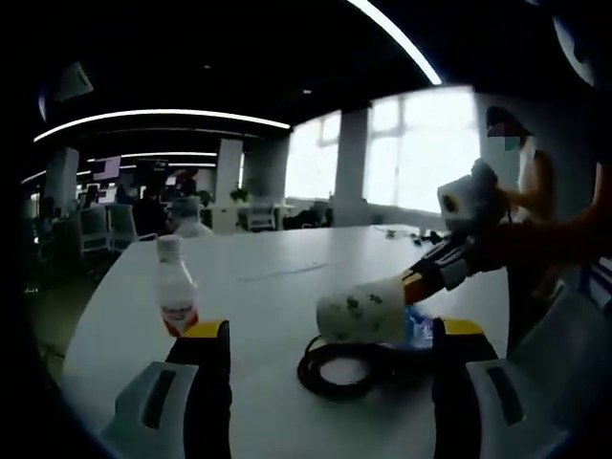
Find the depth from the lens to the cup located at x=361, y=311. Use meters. about 0.165 meters
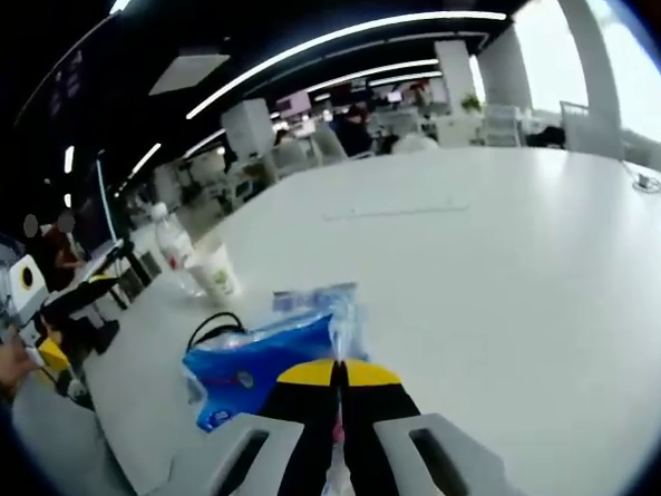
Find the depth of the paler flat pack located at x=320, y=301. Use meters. about 0.243 meters
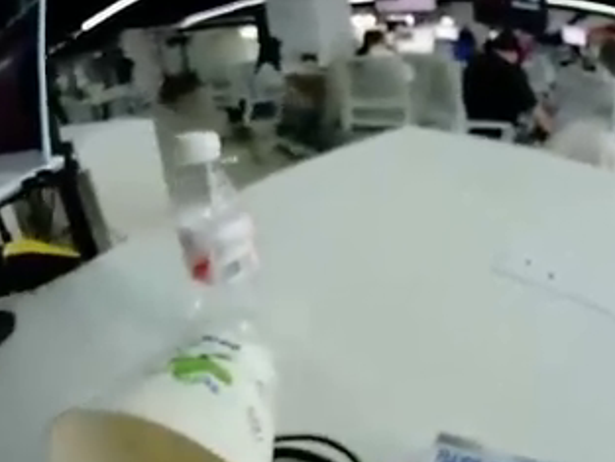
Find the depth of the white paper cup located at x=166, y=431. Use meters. about 0.090 meters
